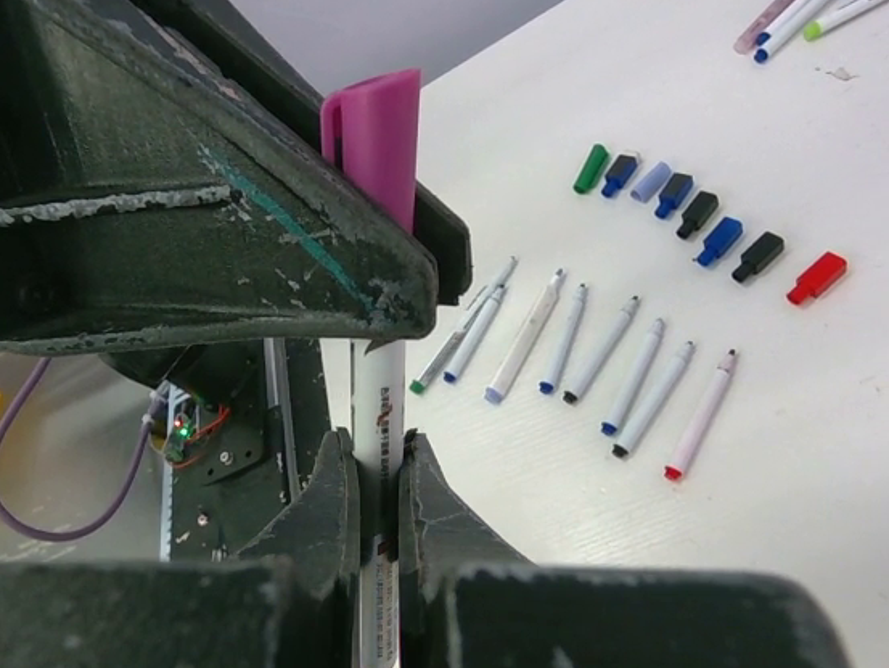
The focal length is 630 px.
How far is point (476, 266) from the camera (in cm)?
50.3
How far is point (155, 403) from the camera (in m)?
0.61
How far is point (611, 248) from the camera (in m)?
0.45
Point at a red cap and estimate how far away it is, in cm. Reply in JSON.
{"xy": [827, 271], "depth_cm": 35.7}
